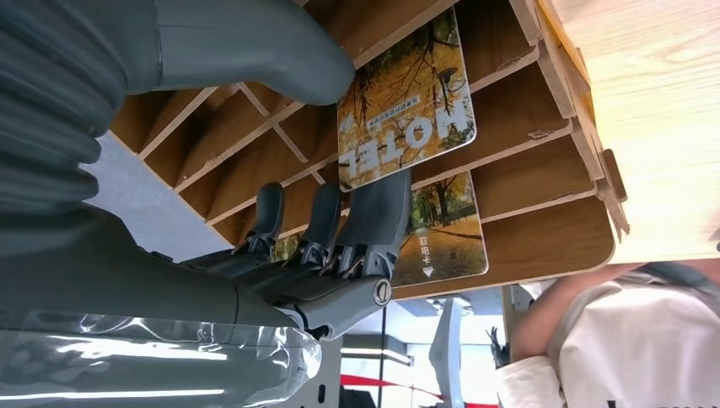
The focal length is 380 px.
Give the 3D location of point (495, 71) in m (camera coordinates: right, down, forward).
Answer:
(0.040, -0.038, 0.111)

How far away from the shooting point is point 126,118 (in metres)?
0.195

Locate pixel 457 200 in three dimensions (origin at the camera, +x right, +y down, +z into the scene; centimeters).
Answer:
(3.9, -0.1, 15.3)

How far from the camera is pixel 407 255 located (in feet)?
0.551

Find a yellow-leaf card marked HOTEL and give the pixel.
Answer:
(408, 110)

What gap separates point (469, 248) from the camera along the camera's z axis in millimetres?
149

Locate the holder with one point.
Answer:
(525, 110)

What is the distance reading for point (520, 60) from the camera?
10.7 cm

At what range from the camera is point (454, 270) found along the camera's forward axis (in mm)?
154

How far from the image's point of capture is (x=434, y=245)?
0.521 ft

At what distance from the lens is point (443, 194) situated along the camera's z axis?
0.157m

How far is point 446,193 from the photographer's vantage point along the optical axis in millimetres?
156
